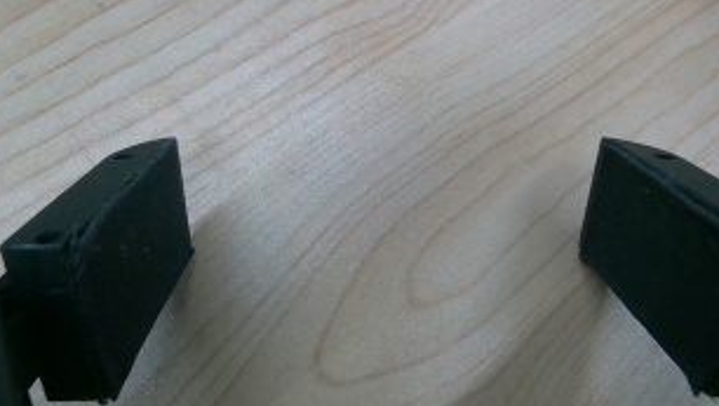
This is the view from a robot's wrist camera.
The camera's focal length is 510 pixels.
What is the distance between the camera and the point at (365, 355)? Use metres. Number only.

0.100

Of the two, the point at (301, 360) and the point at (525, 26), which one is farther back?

point at (525, 26)

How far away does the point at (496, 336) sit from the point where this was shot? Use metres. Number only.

0.102

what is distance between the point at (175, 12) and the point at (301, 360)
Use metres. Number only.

0.093

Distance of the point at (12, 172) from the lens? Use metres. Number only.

0.113

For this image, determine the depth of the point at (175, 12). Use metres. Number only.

0.130

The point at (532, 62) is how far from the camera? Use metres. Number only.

0.127

